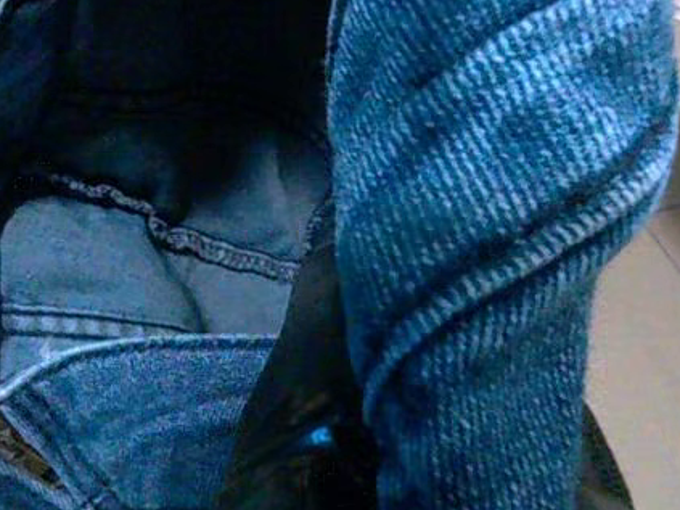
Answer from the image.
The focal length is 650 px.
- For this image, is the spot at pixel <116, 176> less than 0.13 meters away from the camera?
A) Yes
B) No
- B) No
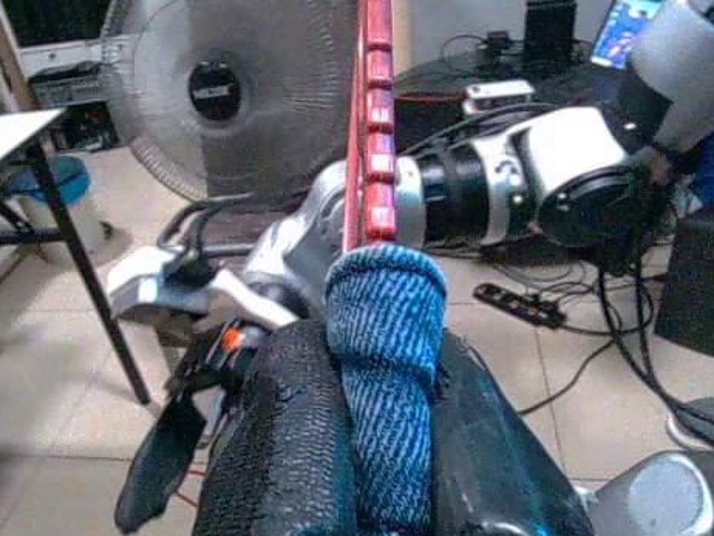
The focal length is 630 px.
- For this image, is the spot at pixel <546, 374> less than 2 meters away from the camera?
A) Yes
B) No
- A) Yes
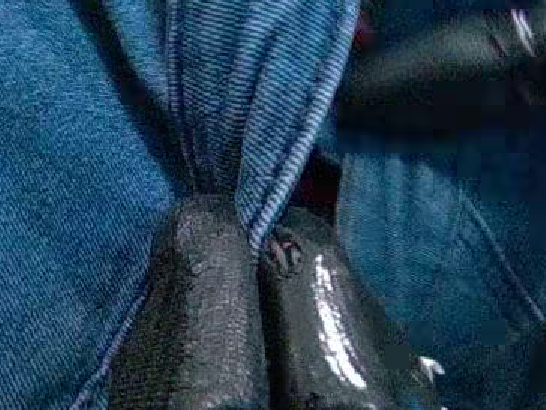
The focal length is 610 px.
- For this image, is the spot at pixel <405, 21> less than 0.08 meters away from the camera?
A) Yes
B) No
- B) No
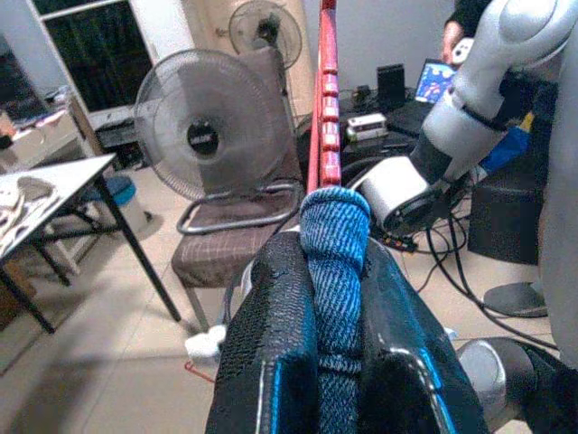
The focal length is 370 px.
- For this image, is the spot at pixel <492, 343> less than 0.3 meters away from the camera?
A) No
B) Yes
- A) No
